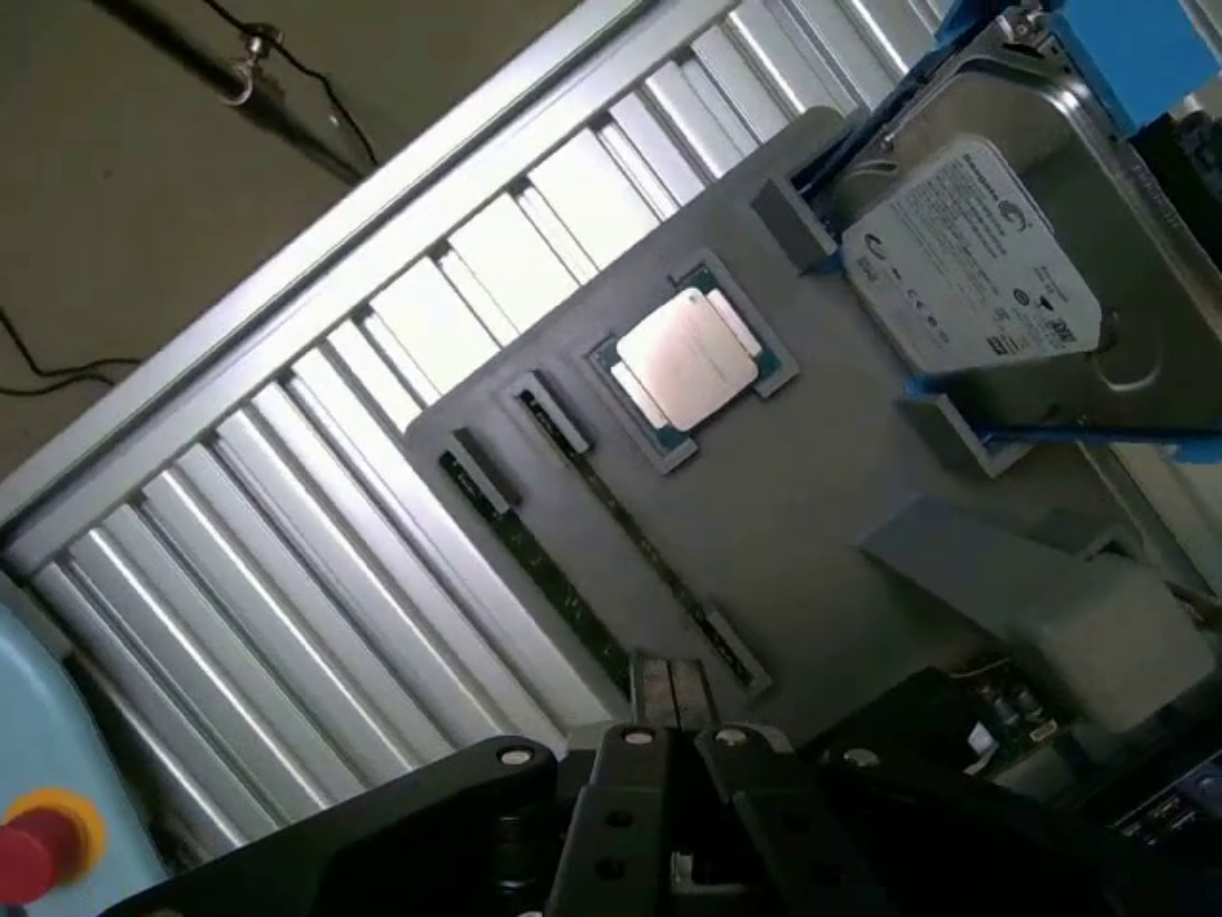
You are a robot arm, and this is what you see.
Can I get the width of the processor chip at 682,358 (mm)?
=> approx. 43 millimeters
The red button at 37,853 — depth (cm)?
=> approx. 25.7 centimeters
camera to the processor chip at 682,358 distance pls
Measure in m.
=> approx. 0.272 meters
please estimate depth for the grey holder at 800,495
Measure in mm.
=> approx. 290 millimeters
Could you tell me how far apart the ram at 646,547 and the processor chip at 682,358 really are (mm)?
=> approx. 74 millimeters
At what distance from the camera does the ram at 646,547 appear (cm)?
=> approx. 29.2 centimeters
